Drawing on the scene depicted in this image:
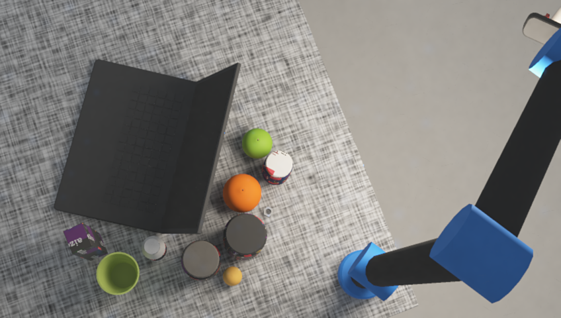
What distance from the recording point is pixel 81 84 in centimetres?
157.5

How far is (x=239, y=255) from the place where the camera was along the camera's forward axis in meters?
1.419

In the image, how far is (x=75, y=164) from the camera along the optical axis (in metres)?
1.528

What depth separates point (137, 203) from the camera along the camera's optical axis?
152.1cm

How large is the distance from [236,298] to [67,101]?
1.829 feet

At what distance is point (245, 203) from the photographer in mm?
1486

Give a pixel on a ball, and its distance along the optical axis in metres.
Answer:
(232, 275), 1.481 metres

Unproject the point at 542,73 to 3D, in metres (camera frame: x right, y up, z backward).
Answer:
(0.379, 0.124, -1.050)

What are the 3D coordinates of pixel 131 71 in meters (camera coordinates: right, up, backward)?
(-0.324, 0.191, -1.578)

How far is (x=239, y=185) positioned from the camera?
1486 millimetres

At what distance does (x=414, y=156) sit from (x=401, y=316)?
0.494 metres

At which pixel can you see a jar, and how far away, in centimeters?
[277, 167], 147.8 centimeters

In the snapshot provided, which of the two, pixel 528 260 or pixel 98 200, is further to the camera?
pixel 98 200

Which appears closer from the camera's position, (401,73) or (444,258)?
(444,258)

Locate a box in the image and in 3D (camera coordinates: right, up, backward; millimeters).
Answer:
(85, 242), at (-354, -151, -1316)

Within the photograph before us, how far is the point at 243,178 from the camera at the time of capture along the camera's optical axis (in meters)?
1.496

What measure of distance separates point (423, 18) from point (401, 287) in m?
1.120

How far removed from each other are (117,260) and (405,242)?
1.032m

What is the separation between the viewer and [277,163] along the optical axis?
1.479m

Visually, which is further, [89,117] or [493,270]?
[89,117]

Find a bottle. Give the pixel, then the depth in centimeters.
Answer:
[154, 248], 142.0 centimeters
